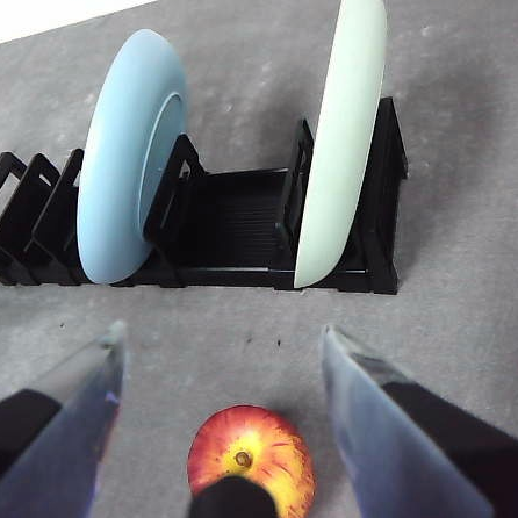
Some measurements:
Align with the blue plate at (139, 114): left or right? Answer in JSON. -> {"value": "left"}
how do i move the hand so it points straight at the apple, left/right and up/down
Give it in centimeters. A rough figure will do. Answer in JSON. Use signs: + is left and down. -> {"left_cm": -1, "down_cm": 14}
From the tips of the fingers, how far forward along the approach axis is the apple, in centimeters? A rough figure will do. Answer in JSON. -> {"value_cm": 12}
which way in the cam pic up or down so the jaws face the blue plate
Answer in JSON. -> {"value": "up"}
please estimate depth for the blue plate
Give it in centimeters. A rough figure will do. Answer in JSON. -> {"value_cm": 34}
